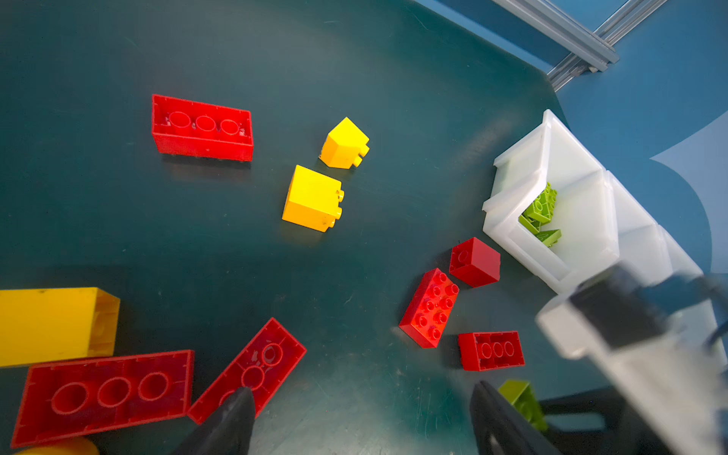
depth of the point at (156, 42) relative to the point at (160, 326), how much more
0.056 metres
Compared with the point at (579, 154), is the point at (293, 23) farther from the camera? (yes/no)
no
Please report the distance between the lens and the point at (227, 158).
0.206 metres
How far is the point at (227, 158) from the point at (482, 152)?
0.341 metres
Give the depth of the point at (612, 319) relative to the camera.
0.121 metres
